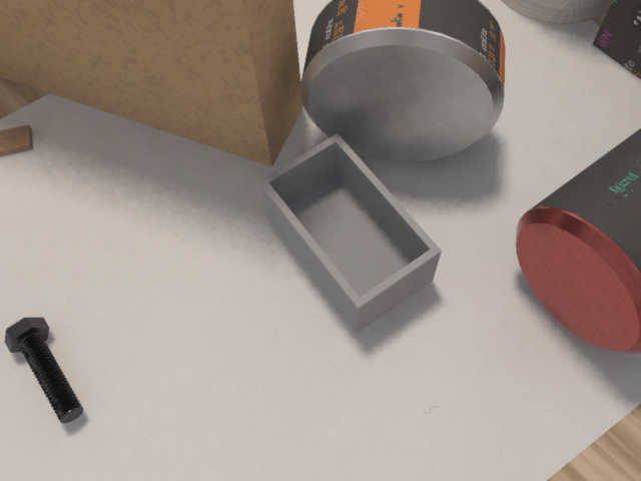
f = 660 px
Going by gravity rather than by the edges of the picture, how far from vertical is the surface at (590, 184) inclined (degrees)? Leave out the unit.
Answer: 48
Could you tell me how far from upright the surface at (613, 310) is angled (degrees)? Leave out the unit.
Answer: 0
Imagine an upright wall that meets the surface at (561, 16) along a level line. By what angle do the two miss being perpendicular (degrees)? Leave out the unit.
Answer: 90
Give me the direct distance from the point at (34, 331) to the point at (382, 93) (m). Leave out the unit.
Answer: 0.173
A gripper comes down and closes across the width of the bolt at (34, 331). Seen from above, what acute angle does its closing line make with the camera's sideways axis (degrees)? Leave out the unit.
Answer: 32
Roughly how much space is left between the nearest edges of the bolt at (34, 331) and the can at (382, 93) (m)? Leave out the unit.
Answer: 0.143
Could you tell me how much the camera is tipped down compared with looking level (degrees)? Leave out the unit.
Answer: 63
